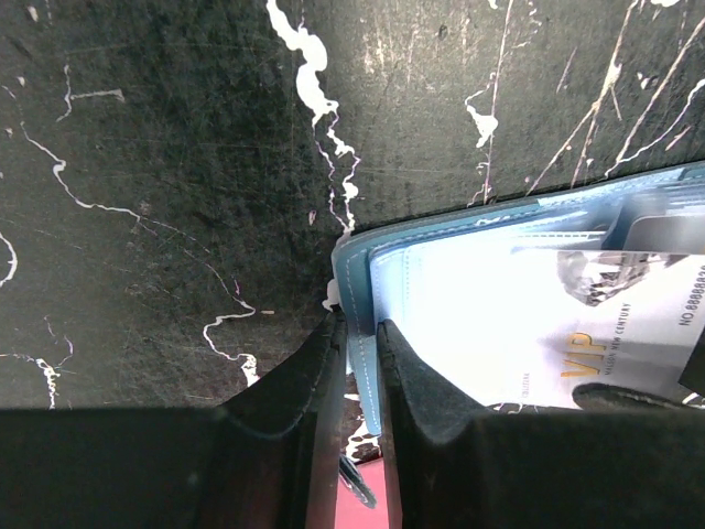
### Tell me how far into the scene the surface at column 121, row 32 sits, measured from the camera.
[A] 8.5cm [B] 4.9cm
A

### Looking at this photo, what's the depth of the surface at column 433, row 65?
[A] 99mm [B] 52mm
A

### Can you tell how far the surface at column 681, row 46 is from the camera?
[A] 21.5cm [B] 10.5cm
B

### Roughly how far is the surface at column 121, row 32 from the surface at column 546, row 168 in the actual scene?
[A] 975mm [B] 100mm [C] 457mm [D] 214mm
B

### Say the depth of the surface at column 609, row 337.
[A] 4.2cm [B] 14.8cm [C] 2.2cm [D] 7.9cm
B

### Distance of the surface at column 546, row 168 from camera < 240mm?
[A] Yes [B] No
A

